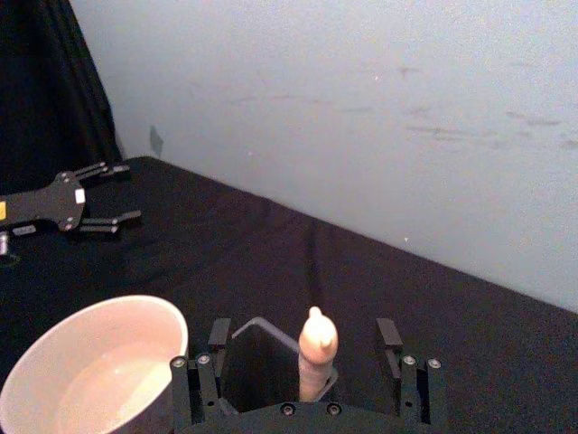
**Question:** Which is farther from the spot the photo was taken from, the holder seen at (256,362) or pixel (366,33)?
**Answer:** Pixel (366,33)

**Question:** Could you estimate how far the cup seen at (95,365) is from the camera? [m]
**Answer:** Around 0.317 m

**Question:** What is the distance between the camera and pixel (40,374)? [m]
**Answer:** Around 0.279 m

